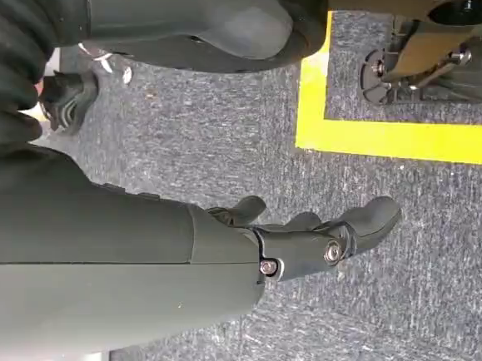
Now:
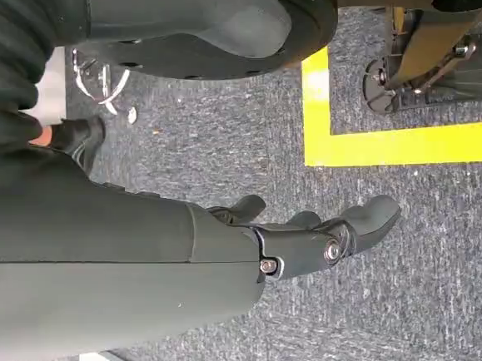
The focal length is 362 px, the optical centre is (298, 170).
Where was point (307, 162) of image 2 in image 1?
[298, 143]
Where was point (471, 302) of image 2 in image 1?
[438, 295]
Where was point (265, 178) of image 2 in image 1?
[255, 154]
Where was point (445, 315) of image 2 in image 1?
[412, 305]
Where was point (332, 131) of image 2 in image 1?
[325, 116]
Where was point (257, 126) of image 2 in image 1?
[252, 101]
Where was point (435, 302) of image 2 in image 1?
[405, 291]
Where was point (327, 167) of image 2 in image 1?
[317, 151]
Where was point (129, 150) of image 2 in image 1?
[121, 111]
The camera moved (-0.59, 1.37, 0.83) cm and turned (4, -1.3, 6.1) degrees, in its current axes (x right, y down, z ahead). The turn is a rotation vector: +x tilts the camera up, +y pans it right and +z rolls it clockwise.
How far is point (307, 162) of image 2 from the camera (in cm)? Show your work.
Match in image 1: (298, 143)
Lens distortion: small
Corrected for the turn = (298, 143) rotated by (-4, 1.3, -6.1) degrees = (305, 168)
Parallax in y = 168 - 162 = 6 px, too small to triangulate
Depth by eye ~ 75.7 cm
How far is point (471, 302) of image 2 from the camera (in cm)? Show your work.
Match in image 1: (438, 295)
Lens distortion: small
Corrected for the turn = (438, 295) rotated by (-4, 1.3, -6.1) degrees = (466, 309)
Parallax in y = 309 - 302 = 7 px, too small to triangulate
Depth by eye ~ 58.8 cm
